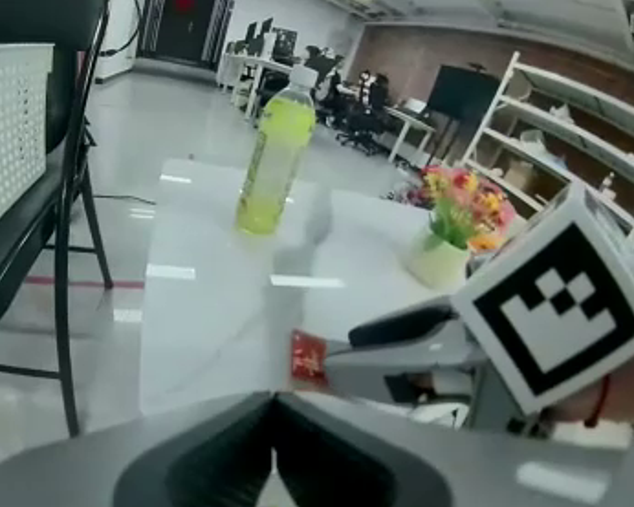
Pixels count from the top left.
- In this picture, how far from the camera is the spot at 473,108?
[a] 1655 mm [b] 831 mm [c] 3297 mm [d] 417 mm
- c
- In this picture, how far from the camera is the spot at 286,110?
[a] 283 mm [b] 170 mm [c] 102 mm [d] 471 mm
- a
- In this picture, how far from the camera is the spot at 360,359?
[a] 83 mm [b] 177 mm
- b
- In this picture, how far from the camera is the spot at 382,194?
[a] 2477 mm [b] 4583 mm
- a
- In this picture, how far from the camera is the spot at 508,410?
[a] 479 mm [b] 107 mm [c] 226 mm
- b
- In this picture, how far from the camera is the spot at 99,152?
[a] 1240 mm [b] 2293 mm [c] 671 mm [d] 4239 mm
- a
